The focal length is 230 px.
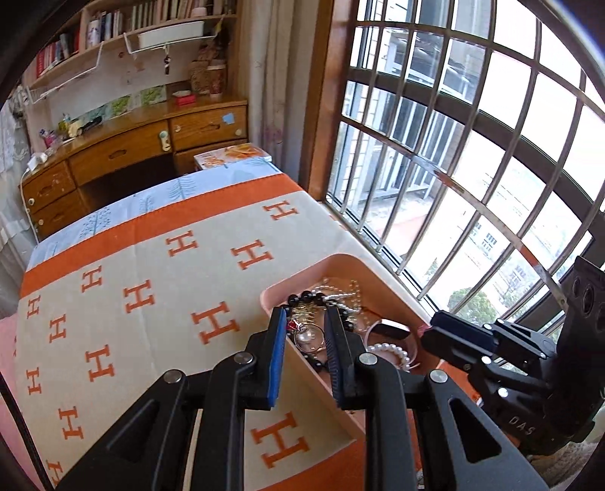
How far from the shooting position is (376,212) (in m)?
0.805

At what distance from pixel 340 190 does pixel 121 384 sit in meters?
0.973

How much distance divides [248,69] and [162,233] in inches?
31.86

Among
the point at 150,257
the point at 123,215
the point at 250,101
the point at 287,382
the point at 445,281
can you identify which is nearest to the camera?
the point at 287,382

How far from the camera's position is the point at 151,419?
0.154ft

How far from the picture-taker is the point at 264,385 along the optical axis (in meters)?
0.067

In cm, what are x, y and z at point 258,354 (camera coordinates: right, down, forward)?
(-1.6, 3.7, 8.2)

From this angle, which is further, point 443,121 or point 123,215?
point 443,121

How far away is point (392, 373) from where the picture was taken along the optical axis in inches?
2.59

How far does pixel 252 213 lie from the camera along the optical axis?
1.256ft

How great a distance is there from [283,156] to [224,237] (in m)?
0.830

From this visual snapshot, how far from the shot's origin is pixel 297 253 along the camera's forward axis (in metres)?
0.331

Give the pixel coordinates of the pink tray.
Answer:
(382, 280)

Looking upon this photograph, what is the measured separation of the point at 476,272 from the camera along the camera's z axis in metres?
0.481

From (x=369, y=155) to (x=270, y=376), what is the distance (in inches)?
31.79

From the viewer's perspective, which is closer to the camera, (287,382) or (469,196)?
(287,382)

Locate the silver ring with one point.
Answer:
(309, 337)

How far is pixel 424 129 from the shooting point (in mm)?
483

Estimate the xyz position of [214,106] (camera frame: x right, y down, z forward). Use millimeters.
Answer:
(-349, -605, 752)
